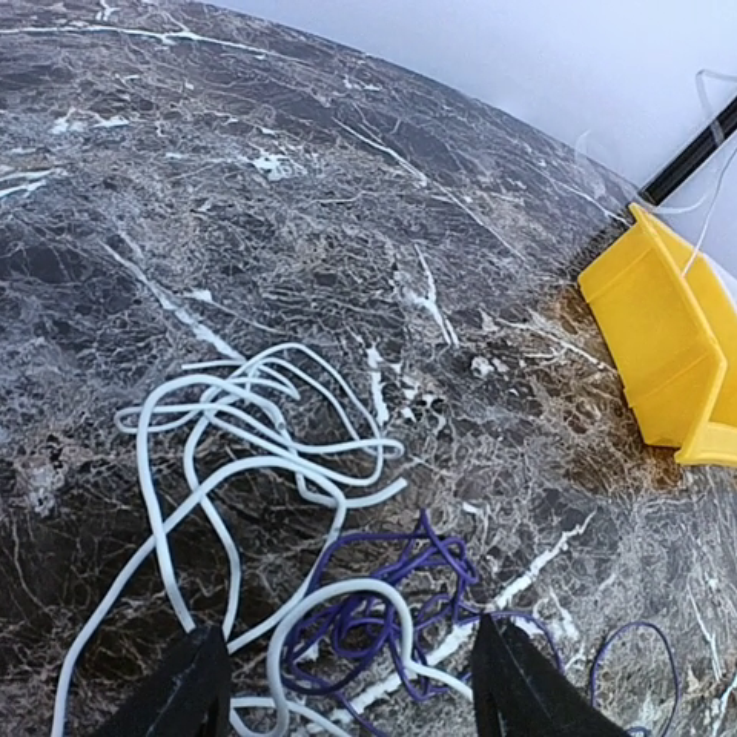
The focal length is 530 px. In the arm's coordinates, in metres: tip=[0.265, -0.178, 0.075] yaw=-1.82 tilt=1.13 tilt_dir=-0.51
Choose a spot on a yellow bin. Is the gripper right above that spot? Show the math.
Yellow bin: at (699, 383)
Going straight down, the gripper lands at: (249, 670)
Error right in the image ≈ 0.244 m
Error up in the image ≈ 0.141 m
Image right, in the arm's axes = (cos(yaw), sin(yaw)) = (cos(-1.82), sin(-1.82)) = (-0.247, -0.969)
Image up, in the arm's axes = (-sin(yaw), cos(yaw)) = (0.969, -0.247)
Move = error right × image right + error up × image up = 0.244 × (-0.247, -0.969) + 0.141 × (0.969, -0.247) = (0.076, -0.271) m
New position = tip + move = (0.265, -0.178) + (0.076, -0.271) = (0.341, -0.449) m
Distance to move = √(0.076² + (-0.271)²) = 0.281 m
Lined up (within 0.02 m)? 0.281 ≥ 0.02, so no
